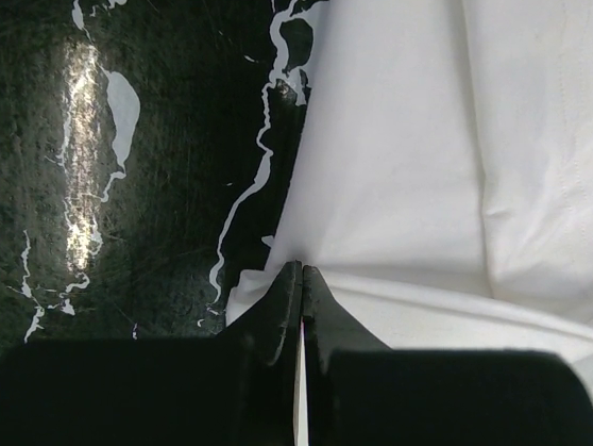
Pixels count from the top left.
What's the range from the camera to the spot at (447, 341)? About 173 mm
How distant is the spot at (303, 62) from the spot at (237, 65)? About 19 mm
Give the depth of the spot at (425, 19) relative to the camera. About 119 mm
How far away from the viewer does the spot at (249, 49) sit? About 118 mm
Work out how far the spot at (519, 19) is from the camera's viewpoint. About 119 mm
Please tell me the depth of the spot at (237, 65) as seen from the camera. About 120 mm
